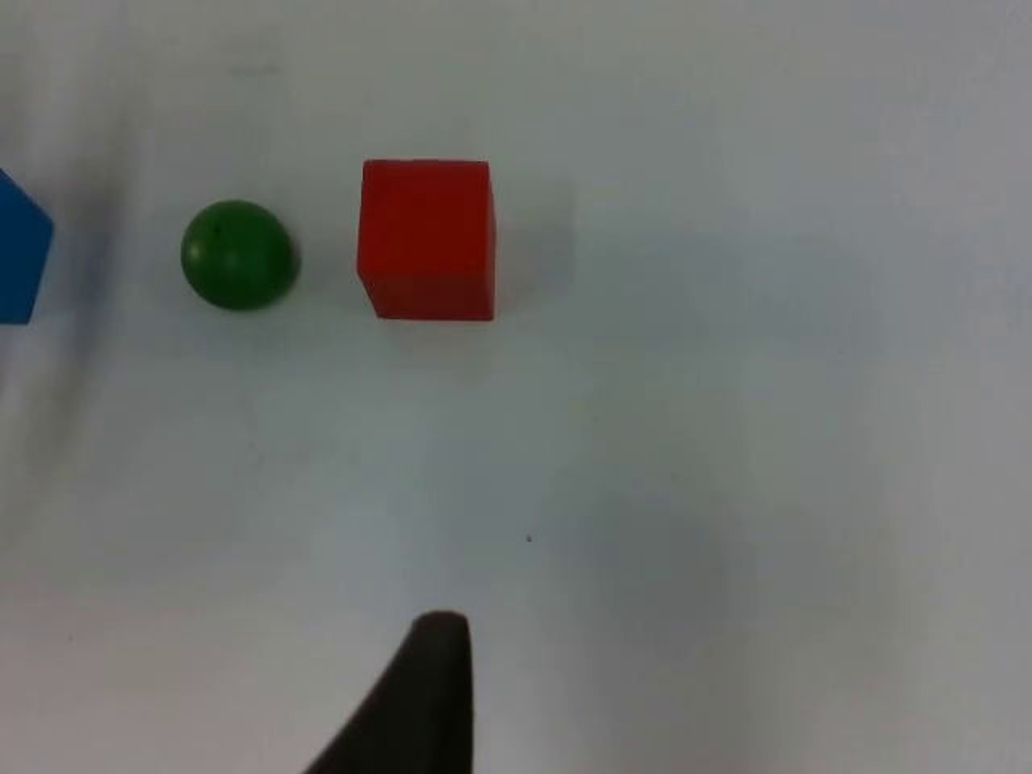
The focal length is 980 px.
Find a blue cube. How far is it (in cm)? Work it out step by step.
Pixel: (26, 226)
Opposite edges: (26, 195), (26, 321)
Apparent size = 321 - 195 = 126 px
True size ≈ 5.1 cm
Depth = focal length * true size / apparent size = 980 * 5.1 / 126 = 39.7 cm
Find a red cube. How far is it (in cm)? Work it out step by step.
Pixel: (428, 210)
Opposite edges: (426, 160), (426, 318)
Apparent size = 318 - 160 = 158 px
True size ≈ 6.4 cm
Depth = focal length * true size / apparent size = 980 * 6.4 / 158 = 39.7 cm
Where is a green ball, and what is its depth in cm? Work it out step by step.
Pixel: (237, 250)
Opposite edges: (181, 254), (294, 254)
Apparent size = 294 - 181 = 113 px
True size ≈ 4.3 cm
Depth = focal length * true size / apparent size = 980 * 4.3 / 113 = 37.3 cm
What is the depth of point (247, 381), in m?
0.403
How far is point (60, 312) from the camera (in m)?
0.417
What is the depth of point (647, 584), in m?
0.372
